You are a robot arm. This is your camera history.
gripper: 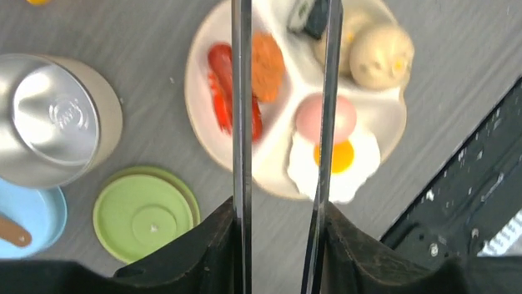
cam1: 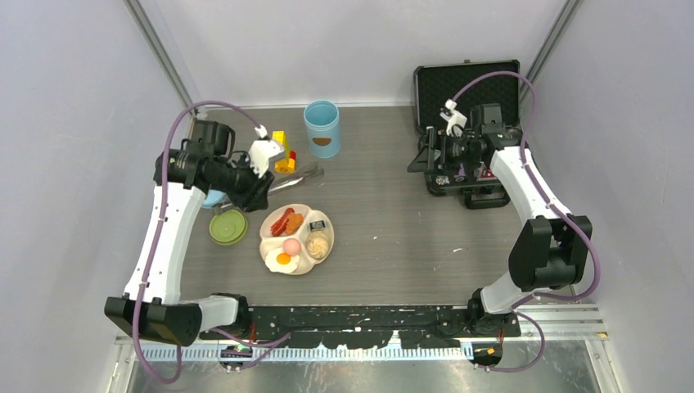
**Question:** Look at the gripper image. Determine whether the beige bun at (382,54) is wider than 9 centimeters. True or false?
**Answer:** False.

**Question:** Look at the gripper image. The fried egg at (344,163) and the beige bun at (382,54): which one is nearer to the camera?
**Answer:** The beige bun.

